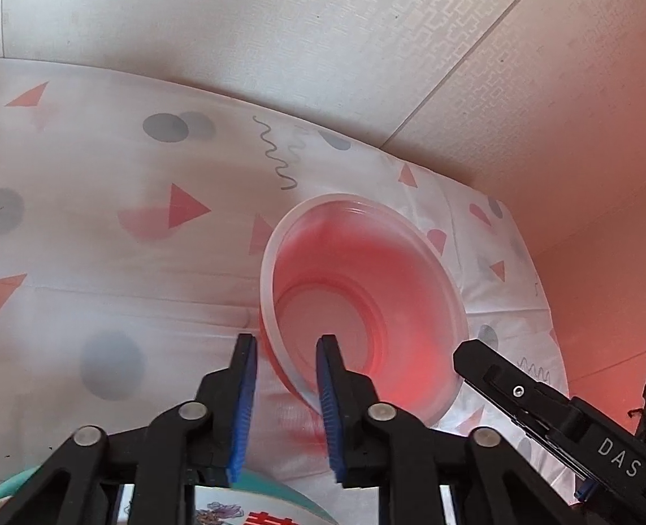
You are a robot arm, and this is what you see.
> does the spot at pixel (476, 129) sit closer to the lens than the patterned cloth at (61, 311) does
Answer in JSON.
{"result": false}
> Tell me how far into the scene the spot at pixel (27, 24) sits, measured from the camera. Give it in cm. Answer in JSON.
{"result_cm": 13.7}
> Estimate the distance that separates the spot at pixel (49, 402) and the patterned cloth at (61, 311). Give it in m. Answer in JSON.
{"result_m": 0.042}
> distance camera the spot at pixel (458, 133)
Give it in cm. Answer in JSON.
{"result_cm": 36.7}
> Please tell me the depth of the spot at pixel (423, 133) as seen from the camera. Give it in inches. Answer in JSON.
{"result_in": 14.2}
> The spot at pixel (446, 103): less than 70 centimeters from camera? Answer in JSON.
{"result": true}
